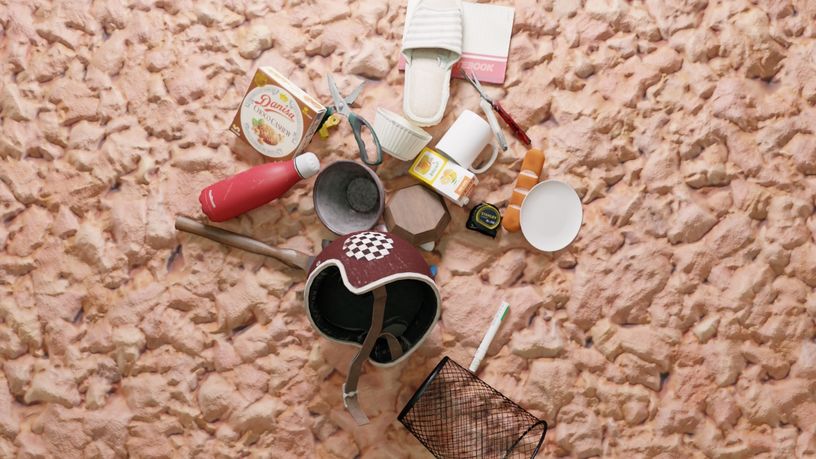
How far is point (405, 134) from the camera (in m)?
1.067
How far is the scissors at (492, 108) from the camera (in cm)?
109.3
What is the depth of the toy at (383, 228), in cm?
112.2
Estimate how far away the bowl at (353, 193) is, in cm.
110.2
